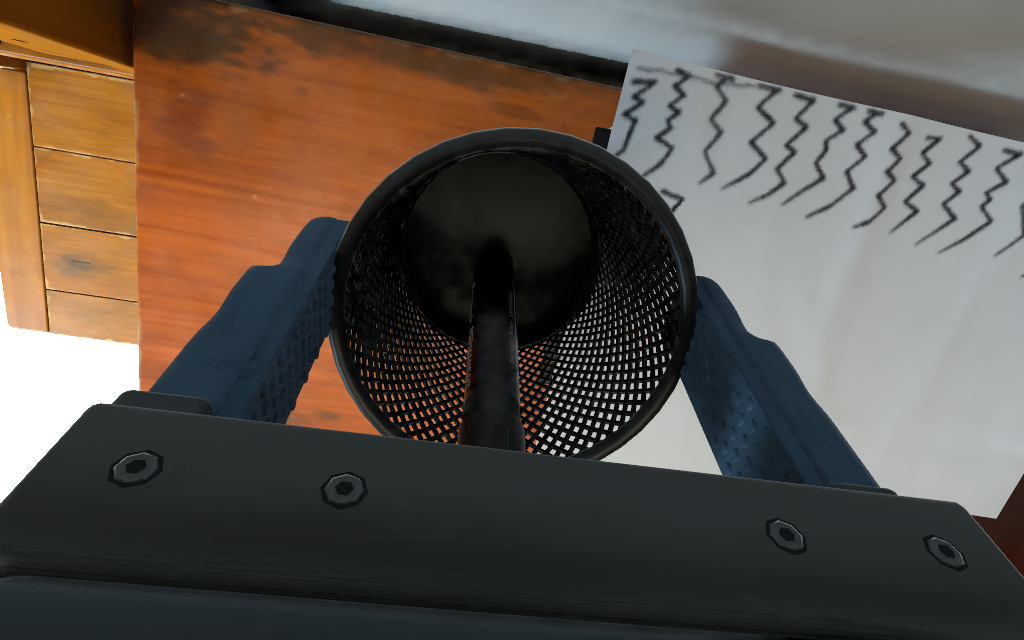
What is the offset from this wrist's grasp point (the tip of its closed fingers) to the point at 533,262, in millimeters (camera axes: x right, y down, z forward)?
(8, -13, 77)

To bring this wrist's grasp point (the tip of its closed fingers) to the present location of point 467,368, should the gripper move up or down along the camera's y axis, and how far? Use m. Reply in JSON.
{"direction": "down", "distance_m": 0.026}

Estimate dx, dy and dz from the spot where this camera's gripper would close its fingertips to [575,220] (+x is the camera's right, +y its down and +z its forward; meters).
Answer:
(0.025, -0.030, 0.073)

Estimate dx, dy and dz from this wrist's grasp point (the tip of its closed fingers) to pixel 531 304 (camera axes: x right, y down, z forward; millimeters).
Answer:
(7, 5, 83)

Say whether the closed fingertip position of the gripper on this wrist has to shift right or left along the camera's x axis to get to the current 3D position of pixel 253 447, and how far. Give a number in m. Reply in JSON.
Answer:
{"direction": "left", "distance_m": 0.030}

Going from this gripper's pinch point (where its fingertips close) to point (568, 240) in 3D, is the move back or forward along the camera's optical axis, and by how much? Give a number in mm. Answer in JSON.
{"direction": "forward", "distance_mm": 75}

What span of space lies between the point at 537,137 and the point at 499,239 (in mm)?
104

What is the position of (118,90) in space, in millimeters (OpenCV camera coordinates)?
(-473, -276, 659)

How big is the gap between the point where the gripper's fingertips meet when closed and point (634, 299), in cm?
4.7

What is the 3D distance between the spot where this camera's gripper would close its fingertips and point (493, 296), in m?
0.037

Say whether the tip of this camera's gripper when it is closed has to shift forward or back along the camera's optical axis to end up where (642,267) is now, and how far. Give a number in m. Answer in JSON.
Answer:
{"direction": "forward", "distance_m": 0.019}

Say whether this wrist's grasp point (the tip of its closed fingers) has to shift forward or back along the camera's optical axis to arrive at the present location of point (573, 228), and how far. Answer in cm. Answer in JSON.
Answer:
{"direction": "forward", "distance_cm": 7.4}

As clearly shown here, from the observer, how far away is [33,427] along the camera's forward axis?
4.092 ft

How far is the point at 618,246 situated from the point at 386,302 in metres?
0.083

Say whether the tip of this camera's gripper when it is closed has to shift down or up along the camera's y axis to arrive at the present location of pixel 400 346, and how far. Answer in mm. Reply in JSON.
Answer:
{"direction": "down", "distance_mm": 20}

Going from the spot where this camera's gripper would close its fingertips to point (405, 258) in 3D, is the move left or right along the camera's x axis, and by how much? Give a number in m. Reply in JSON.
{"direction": "left", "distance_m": 0.045}

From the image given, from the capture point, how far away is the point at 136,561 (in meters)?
0.048

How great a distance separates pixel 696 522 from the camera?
63 millimetres

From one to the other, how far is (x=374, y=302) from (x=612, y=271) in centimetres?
8.7

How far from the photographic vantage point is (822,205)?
0.902 feet
